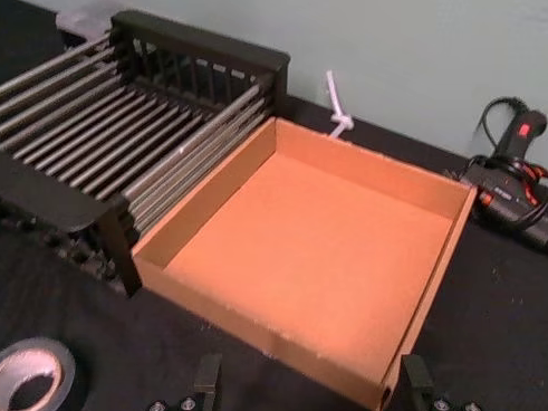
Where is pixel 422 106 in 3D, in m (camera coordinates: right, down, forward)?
(0.160, -0.106, 0.472)

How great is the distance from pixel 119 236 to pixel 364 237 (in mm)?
197

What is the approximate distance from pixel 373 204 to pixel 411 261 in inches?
2.80

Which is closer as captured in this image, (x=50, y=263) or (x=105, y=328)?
(x=105, y=328)

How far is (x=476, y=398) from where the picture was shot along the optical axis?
27.1cm

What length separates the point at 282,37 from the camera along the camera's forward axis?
51.9cm

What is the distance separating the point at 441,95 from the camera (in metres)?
0.454

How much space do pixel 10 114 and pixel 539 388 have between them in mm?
502

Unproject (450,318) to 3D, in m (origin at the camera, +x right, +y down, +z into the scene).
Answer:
(0.131, 0.084, 0.316)

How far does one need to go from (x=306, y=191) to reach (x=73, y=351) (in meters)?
0.235

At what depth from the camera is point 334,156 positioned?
42.4 cm

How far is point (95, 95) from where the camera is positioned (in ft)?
1.630

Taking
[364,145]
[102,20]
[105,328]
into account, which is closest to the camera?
[105,328]

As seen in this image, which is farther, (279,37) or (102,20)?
(102,20)

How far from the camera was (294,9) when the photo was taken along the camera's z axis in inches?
19.30

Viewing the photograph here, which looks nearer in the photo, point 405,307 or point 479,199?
point 405,307

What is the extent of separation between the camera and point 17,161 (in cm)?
31.5

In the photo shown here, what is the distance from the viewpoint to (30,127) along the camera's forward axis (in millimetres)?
443

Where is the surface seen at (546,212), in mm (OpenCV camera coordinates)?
(226, 6, 352)

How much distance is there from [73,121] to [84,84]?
0.132ft

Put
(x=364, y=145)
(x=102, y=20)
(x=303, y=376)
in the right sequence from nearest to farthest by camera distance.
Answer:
1. (x=303, y=376)
2. (x=364, y=145)
3. (x=102, y=20)

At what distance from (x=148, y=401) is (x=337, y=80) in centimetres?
38.8

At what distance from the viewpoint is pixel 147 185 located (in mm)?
318
